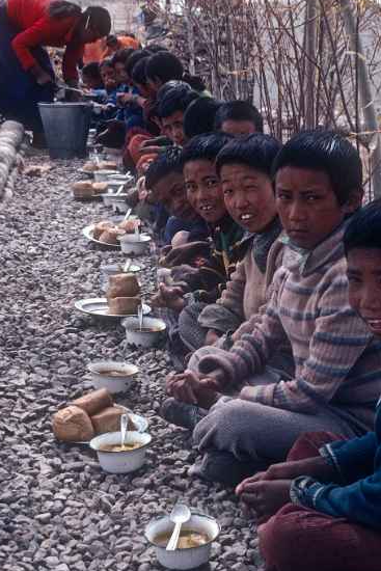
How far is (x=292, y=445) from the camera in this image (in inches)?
103

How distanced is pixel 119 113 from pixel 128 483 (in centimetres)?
593

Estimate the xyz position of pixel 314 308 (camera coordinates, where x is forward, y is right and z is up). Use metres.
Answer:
(2.64, 0.33, -0.06)

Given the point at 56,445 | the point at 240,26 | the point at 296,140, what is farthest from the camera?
the point at 240,26

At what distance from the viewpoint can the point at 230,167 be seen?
3.10 m

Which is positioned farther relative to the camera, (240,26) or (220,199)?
(240,26)

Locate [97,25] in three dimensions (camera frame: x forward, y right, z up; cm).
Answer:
(859, -81, 227)

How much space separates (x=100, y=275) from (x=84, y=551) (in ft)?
8.91

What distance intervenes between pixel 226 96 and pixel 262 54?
4.96ft

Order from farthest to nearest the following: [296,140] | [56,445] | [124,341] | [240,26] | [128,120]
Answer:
1. [128,120]
2. [240,26]
3. [124,341]
4. [56,445]
5. [296,140]

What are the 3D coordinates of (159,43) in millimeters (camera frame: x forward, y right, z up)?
(8881, -280, 2183)

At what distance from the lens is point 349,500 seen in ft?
6.95

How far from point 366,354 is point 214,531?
0.61 meters

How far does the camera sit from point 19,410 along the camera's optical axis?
138 inches

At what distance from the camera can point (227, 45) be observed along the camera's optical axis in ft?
18.3

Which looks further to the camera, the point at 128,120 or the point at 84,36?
the point at 84,36

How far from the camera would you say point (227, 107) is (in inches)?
156

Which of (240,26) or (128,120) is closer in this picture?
(240,26)

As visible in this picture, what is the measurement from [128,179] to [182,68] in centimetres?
143

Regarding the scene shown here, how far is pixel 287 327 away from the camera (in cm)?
281

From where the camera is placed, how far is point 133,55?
7.10 metres

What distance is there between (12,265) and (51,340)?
52.0 inches

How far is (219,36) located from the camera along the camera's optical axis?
19.5ft
